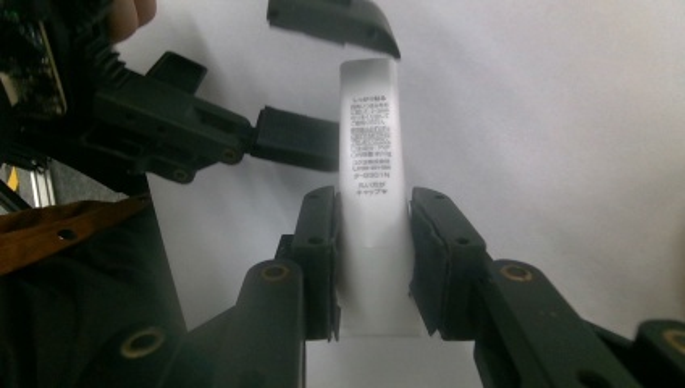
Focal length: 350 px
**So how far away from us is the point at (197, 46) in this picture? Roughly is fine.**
0.22 metres.

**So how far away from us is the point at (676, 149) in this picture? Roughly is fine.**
0.13 metres.

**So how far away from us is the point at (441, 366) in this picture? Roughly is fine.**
0.13 metres.

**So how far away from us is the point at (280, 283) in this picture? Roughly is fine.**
0.06 metres.

